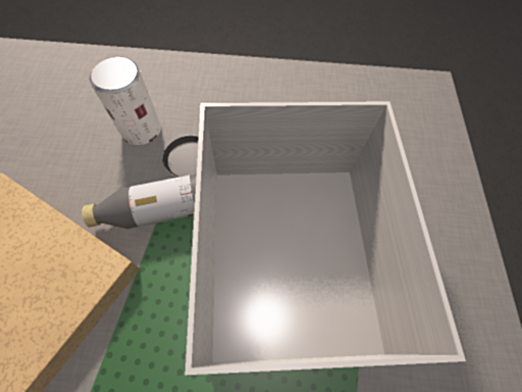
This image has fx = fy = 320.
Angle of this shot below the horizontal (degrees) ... 63
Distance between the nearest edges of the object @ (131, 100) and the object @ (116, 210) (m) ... 0.09
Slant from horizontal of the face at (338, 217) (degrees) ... 0
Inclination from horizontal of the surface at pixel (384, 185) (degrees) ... 90
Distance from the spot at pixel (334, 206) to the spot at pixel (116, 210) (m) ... 0.30
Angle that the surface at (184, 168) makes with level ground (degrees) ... 0
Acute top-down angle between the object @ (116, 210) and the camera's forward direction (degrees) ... 72
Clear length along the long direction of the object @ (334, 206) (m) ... 0.26
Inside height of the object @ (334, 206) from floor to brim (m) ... 0.15
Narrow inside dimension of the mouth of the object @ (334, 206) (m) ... 0.21
